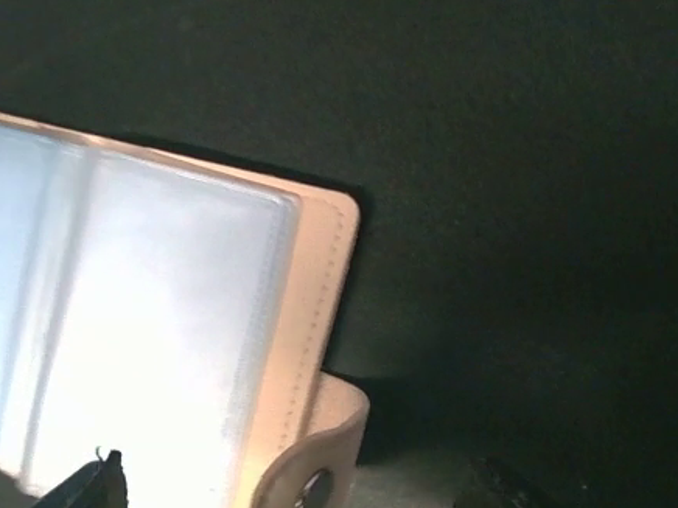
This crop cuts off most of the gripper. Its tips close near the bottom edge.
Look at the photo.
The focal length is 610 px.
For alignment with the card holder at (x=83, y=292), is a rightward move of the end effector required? No.
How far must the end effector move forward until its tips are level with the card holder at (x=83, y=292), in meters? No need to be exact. 0.08 m in the pointing direction.
